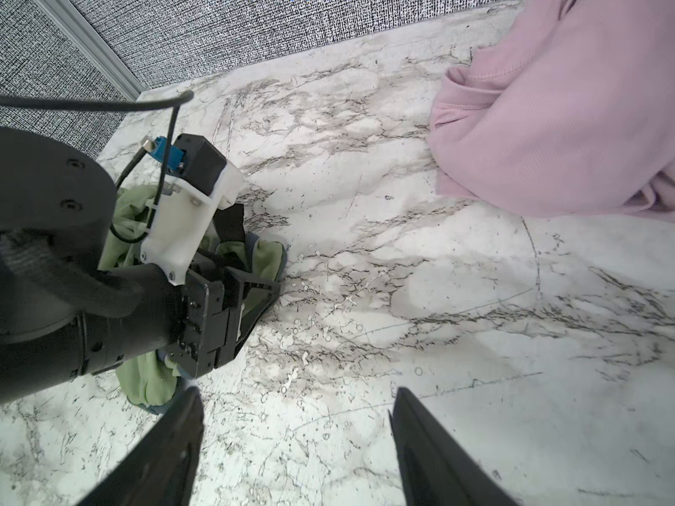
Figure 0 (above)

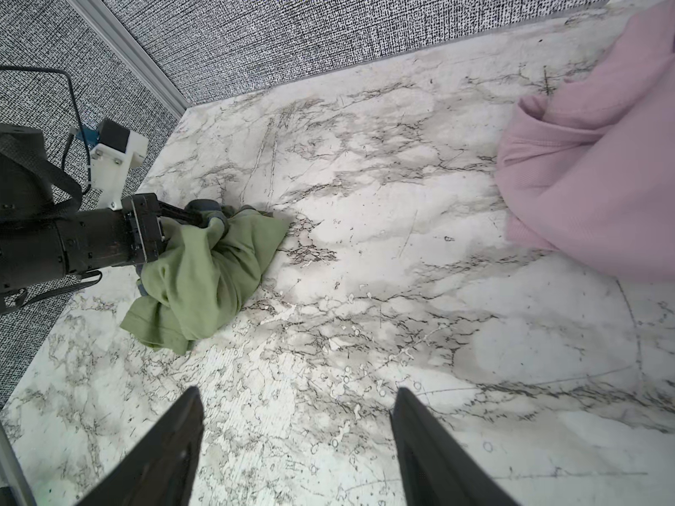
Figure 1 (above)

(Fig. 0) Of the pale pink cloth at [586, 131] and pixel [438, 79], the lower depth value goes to the pale pink cloth at [586, 131].
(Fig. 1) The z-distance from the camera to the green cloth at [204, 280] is 284 mm.
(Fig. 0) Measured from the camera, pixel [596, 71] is 197 mm away.
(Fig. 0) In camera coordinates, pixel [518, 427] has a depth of 198 mm.
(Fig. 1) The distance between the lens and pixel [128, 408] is 336 mm.
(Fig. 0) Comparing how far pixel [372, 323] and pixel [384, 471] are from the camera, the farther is pixel [372, 323].
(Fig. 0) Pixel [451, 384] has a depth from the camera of 217 mm.
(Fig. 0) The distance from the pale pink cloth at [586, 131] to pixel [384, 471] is 242 mm.
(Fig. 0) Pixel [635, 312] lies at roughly 209 mm from the camera.
